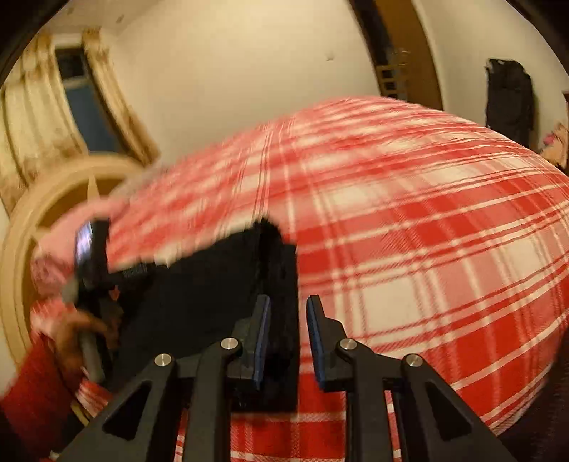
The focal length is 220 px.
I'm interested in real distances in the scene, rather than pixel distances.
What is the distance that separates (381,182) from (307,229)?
0.138 meters

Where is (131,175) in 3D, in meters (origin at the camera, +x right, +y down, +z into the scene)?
(-1.300, -0.496, 1.501)

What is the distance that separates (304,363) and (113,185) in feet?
6.001

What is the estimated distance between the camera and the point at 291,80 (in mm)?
1841

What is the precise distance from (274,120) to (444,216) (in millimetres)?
1331

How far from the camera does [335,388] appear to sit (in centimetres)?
6.4

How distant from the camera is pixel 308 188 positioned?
0.355m

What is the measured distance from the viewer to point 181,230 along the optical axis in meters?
0.431

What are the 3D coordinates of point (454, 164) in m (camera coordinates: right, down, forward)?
(0.277, -0.114, 0.270)

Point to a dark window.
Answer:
(86, 103)

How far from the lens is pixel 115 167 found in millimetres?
1335

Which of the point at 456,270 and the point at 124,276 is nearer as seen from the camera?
the point at 456,270

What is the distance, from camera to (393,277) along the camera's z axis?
17.9cm

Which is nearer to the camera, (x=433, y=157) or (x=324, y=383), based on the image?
(x=324, y=383)

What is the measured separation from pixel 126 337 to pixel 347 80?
8.437ft

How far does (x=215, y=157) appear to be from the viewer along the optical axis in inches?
36.60

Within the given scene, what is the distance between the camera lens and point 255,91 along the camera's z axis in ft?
6.069

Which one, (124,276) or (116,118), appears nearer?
(124,276)
